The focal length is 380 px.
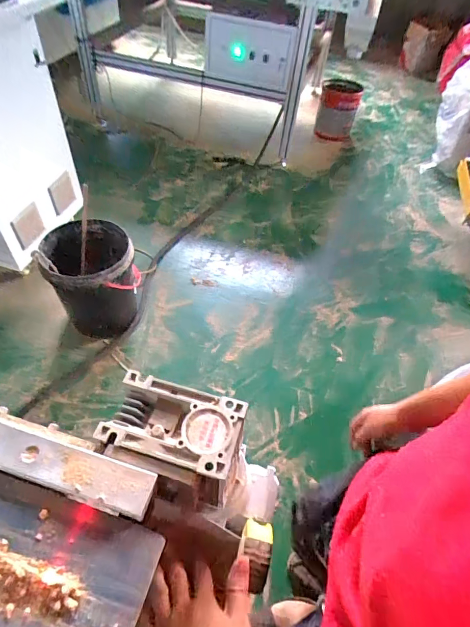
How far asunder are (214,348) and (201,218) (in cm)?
118.7

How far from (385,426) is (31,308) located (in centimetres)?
195.9

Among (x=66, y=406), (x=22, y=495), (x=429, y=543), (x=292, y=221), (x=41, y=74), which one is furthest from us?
(x=292, y=221)

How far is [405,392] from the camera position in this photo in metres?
1.65

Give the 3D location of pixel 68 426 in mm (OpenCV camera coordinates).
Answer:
(-631, 429, 1442)

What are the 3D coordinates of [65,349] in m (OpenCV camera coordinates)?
(-0.763, 0.162, 1.716)

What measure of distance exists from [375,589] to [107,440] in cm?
27.8

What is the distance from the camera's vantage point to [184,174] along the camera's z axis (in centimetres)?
279.3

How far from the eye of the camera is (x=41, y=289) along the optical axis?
2.02 metres

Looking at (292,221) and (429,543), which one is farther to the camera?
(292,221)

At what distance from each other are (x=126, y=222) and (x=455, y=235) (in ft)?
7.01

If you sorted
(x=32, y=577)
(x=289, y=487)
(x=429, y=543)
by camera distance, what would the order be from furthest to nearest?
1. (x=289, y=487)
2. (x=32, y=577)
3. (x=429, y=543)

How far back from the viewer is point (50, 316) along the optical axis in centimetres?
205.0

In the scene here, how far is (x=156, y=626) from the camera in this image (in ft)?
1.23

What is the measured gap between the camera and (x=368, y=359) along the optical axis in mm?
1763

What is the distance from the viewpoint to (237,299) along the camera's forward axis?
2.03 m

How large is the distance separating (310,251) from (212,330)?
1051mm

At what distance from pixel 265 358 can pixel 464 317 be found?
3.243ft

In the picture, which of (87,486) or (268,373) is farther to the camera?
(268,373)

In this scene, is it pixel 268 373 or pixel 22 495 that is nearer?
pixel 22 495

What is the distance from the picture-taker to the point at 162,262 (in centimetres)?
211.1

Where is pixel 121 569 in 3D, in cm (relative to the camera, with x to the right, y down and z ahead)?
(-10.2, 22.9, 34.1)

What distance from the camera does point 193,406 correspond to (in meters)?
0.42
